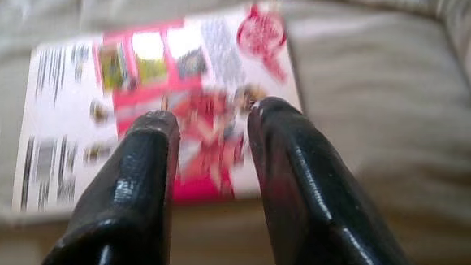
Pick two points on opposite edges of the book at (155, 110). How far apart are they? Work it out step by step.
Real span: about 21.4 cm
Opposite edges: (22, 125), (298, 95)
Apparent span = sqrt((298 - 22)^2 + (125 - 95)^2) = 278 px
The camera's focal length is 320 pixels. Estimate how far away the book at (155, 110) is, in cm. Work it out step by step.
Distance = focal length * real span / apparent span = 320 * 21.4 / 278 = 24.6 cm
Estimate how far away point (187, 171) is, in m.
0.214
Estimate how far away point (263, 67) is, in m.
0.233
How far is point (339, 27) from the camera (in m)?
0.235
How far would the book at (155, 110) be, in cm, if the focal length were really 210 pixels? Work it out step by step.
Distance = focal length * real span / apparent span = 210 * 21.4 / 278 = 16.2 cm
